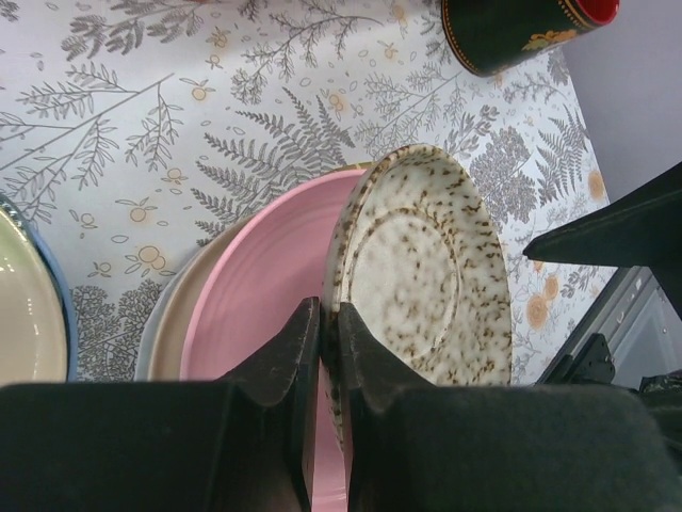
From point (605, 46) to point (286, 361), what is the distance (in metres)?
0.629

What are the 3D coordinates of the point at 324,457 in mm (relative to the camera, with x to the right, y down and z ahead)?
(-4, 105, 223)

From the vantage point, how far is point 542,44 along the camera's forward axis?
1.189 ft

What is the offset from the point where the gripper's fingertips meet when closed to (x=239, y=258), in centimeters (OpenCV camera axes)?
(-4.0, -1.9, 3.8)

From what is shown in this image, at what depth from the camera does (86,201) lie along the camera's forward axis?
231 mm

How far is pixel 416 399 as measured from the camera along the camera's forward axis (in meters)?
0.037

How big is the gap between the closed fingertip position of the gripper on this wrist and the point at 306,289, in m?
0.069

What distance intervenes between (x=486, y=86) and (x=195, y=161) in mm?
319

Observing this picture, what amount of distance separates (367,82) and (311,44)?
0.182 ft

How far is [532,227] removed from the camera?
46.6 cm

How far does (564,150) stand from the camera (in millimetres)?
511

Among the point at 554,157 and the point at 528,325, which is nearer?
the point at 528,325

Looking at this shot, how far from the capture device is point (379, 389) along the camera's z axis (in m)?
0.074

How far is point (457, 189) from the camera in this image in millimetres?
175

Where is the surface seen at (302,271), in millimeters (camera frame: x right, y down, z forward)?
(-16, 6, 213)

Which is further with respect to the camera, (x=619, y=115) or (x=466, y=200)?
(x=619, y=115)

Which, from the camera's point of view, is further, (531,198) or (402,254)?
(531,198)

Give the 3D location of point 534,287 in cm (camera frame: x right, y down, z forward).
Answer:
(22.6, 3.1, 46.5)

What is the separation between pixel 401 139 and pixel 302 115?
0.322 ft

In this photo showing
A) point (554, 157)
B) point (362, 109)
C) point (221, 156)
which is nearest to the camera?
point (221, 156)

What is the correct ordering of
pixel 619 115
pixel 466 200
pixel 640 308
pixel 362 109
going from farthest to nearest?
pixel 640 308, pixel 619 115, pixel 362 109, pixel 466 200

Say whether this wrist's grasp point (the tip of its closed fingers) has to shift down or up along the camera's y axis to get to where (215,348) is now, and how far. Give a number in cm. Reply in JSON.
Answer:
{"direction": "down", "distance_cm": 2.2}

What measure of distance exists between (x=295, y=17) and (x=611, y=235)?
0.258 meters

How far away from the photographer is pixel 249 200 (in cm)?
28.5

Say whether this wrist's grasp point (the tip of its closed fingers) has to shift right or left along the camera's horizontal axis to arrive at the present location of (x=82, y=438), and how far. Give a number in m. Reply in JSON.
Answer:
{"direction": "left", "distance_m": 0.017}

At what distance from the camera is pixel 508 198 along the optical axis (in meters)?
0.445

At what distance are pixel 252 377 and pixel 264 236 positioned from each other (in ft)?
0.382
